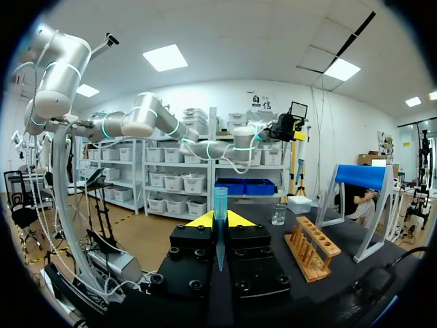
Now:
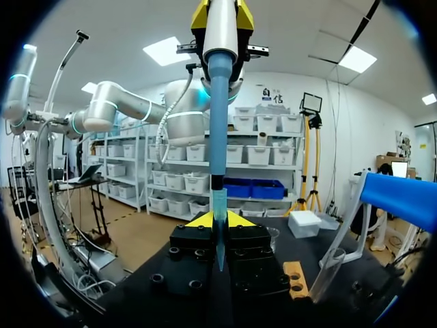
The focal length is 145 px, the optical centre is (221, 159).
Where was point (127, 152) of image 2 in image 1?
[123, 155]
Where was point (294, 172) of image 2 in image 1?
[282, 171]
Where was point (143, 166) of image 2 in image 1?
[140, 169]
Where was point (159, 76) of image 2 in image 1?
[153, 81]
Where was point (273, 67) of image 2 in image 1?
[263, 75]
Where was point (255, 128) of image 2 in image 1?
hidden
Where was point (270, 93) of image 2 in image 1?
[259, 99]
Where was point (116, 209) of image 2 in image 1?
[113, 212]
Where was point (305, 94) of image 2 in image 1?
[293, 103]
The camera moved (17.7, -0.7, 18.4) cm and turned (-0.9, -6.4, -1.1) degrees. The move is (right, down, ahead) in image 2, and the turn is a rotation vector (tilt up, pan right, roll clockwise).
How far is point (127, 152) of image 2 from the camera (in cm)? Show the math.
Match in image 1: (123, 155)
Lens distortion: too large to triangulate
Depth by eye ≈ 222.3 cm
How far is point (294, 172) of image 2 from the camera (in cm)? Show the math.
Match in image 1: (282, 171)
Lens distortion: too large to triangulate
Depth by eye ≈ 205.9 cm
